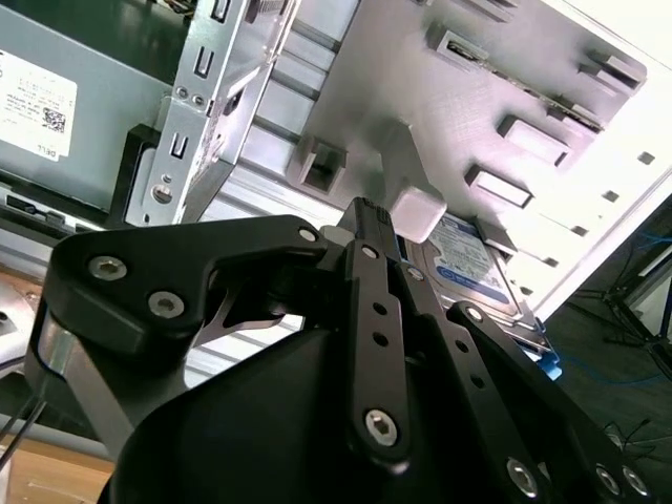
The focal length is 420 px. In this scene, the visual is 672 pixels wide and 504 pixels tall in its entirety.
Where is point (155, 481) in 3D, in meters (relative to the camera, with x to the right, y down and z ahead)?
(-0.022, 0.029, 0.051)

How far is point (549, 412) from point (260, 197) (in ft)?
1.068

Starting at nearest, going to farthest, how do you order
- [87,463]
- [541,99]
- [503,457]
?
[503,457] < [541,99] < [87,463]

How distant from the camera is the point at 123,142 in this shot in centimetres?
19.5

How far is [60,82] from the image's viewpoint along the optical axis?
7.16 inches

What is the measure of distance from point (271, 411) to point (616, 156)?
392mm

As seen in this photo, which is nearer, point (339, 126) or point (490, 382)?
point (490, 382)

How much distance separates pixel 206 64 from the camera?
0.162 metres

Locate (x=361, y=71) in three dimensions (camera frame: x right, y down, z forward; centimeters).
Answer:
(2.0, -13.6, 31.8)

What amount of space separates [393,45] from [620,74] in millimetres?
161

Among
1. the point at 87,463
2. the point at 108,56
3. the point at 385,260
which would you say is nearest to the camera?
the point at 385,260

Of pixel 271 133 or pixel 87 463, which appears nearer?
pixel 271 133

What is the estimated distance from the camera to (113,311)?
0.222 ft

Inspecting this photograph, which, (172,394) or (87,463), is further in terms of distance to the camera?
(87,463)

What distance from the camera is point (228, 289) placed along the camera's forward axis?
0.329ft

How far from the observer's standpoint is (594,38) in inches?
11.70

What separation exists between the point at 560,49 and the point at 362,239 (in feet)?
0.901

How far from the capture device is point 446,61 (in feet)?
1.019

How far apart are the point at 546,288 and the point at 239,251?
40.9 centimetres

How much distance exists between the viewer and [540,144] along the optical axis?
33.0 centimetres

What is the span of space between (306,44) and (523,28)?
0.520 ft

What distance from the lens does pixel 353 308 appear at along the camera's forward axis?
0.091 m

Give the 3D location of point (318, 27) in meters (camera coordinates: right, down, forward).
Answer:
(-0.012, -0.165, 0.307)
